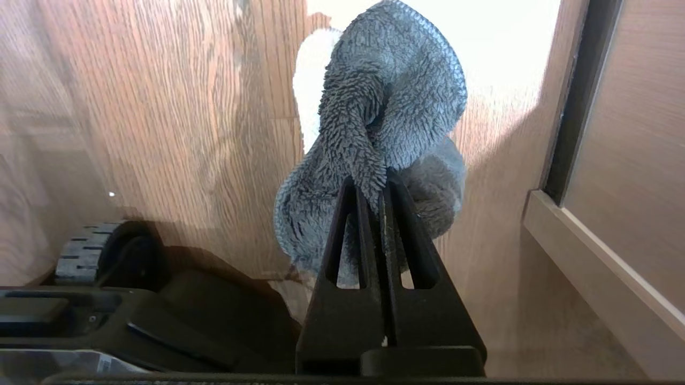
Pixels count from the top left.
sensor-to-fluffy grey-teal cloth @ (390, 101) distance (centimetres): 13
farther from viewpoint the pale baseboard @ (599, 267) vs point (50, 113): point (50, 113)
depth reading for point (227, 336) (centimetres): 40
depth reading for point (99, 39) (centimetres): 40
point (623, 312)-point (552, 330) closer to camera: point (623, 312)
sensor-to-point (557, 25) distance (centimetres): 40
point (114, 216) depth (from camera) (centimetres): 51
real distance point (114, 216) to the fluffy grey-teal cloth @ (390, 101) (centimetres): 53
